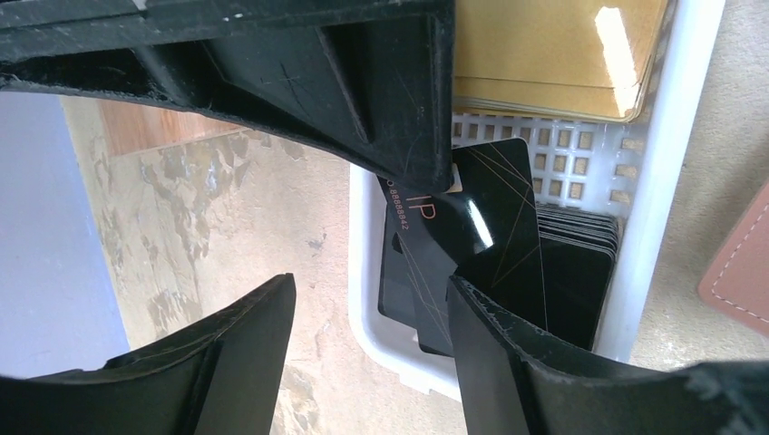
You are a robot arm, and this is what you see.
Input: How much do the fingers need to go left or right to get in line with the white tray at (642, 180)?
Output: right by 7.6 cm
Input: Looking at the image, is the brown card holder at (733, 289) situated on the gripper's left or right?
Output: right
